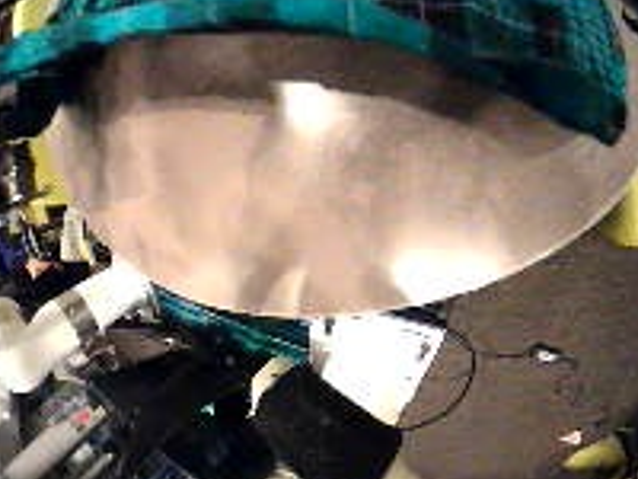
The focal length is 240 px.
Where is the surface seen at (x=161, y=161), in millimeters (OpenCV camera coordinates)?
(-140, -75, 187)

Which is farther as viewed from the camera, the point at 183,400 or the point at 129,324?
the point at 129,324

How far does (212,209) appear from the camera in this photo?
0.607 ft

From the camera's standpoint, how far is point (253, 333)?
325 mm

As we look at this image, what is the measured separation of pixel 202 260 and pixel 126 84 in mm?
199

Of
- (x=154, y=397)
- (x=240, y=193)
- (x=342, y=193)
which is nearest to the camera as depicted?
(x=342, y=193)

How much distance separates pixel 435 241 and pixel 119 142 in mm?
306

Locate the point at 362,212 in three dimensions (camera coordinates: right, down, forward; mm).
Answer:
(26, -17, 146)

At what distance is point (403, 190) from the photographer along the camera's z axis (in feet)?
0.437

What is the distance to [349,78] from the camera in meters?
0.121

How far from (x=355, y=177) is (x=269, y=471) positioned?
1.109ft

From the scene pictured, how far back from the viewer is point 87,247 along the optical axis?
1.083m

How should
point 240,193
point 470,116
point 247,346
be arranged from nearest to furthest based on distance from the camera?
point 470,116 < point 240,193 < point 247,346

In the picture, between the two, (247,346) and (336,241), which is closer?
(336,241)

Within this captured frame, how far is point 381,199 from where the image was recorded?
139 mm

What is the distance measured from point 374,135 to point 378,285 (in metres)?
0.093

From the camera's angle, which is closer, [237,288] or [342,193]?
[342,193]

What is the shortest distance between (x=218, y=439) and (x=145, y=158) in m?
0.361

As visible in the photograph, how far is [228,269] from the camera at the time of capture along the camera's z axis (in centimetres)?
20.4

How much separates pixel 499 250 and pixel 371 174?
0.086 m

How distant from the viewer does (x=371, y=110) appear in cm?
12.4

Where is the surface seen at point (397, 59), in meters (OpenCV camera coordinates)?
(0.043, -0.095, 0.109)

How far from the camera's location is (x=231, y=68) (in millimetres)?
138
